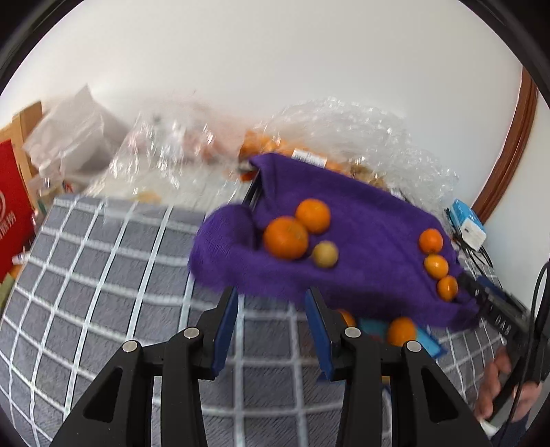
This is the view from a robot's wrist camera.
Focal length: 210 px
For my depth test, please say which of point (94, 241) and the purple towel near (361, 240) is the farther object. purple towel near (361, 240)
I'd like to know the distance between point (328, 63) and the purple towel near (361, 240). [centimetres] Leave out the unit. 34
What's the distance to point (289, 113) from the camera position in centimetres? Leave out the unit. 31
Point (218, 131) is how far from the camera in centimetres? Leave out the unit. 27
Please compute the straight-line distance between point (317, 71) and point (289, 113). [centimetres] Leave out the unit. 12
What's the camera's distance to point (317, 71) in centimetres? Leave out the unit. 30
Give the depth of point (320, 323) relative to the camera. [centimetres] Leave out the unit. 9
